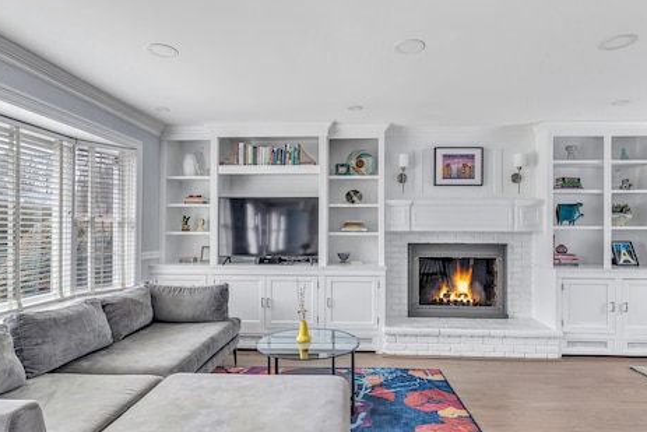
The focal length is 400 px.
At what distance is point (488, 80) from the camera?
2.96 m

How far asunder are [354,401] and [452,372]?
1099 mm

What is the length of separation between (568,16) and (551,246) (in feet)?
8.44

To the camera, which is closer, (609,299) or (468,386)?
(468,386)

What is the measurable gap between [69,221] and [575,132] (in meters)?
4.76

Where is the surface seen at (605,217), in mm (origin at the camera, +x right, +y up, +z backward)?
(2866, -18, -3981)

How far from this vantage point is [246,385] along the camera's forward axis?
1950 millimetres

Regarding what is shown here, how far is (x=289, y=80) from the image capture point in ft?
9.93

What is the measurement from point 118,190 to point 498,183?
3.89m

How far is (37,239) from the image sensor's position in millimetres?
3078

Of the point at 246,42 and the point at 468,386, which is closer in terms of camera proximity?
the point at 246,42

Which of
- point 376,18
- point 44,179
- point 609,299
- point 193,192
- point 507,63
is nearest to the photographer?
point 376,18

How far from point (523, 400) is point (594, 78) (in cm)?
238

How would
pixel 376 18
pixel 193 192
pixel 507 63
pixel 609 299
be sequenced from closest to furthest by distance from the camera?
pixel 376 18, pixel 507 63, pixel 609 299, pixel 193 192

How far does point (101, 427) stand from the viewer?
1.63 meters

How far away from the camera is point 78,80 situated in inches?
121

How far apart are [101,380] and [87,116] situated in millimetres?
2142

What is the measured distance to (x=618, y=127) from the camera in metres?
4.00

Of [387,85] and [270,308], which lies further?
[270,308]

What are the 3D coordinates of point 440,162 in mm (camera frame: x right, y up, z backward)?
(1302, 578, -4435)

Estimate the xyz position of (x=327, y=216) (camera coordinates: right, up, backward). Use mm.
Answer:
(53, -8, -4265)

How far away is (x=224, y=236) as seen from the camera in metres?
4.30

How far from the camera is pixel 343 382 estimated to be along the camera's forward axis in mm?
1992
